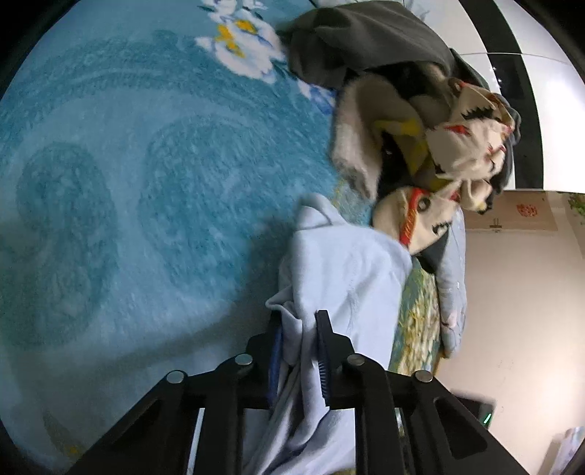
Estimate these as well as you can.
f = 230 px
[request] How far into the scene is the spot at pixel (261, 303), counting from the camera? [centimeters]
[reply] approximately 15.3 cm
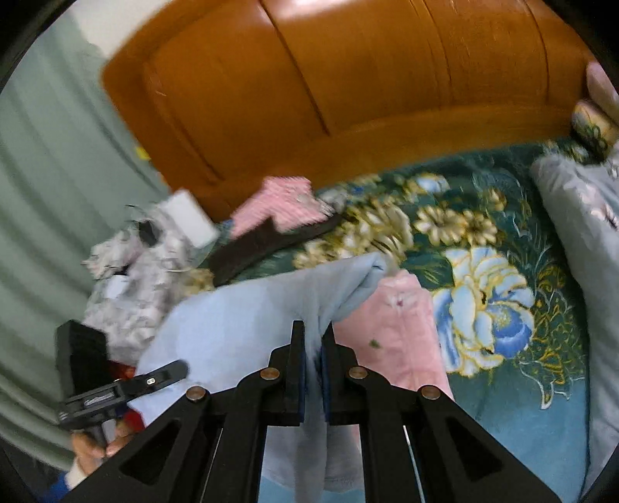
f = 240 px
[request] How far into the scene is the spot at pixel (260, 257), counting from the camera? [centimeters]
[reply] approximately 43.6 cm
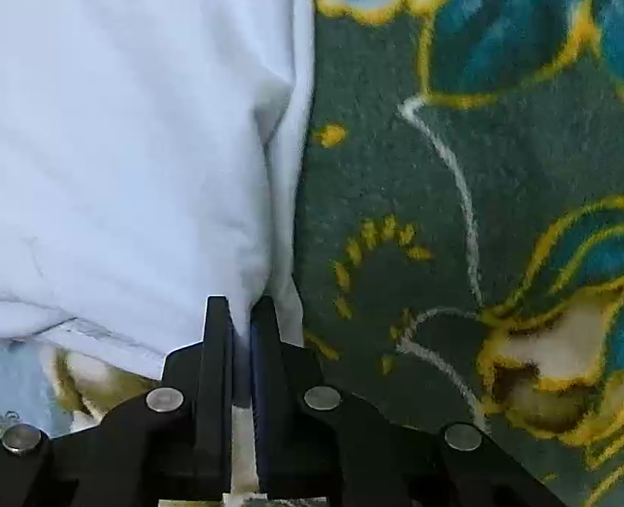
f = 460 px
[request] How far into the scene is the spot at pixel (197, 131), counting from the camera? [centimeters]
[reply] approximately 13.4 cm
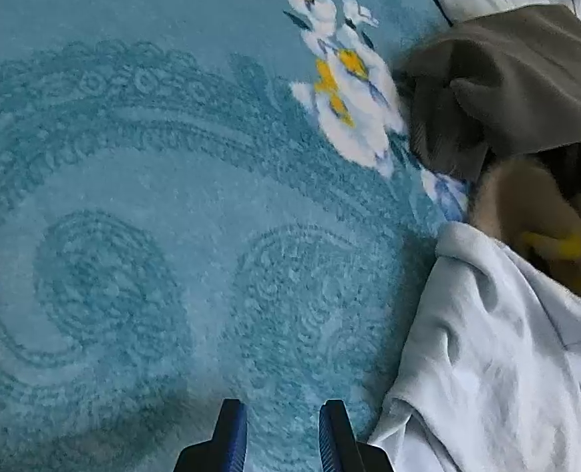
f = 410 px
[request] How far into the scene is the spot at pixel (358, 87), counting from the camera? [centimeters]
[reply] approximately 25.4 cm
